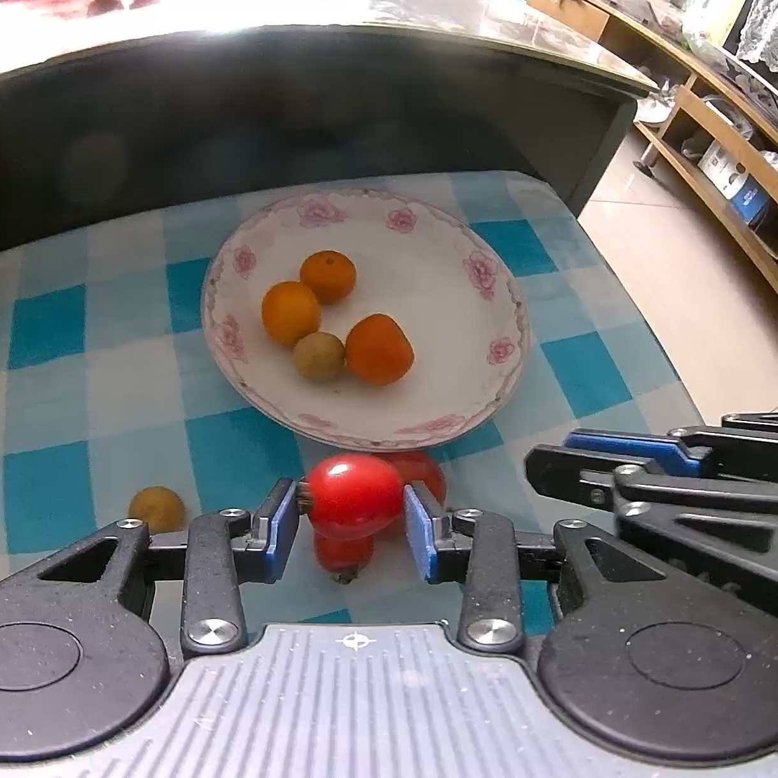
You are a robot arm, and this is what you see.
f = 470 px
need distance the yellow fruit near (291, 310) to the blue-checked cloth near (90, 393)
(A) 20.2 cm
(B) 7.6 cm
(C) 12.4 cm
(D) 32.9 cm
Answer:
C
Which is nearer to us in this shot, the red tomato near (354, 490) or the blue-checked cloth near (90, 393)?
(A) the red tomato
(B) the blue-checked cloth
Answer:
A
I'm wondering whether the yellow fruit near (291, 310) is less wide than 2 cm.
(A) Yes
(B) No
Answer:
B
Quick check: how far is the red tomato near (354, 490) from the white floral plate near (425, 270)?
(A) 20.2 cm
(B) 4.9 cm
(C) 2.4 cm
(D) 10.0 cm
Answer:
A
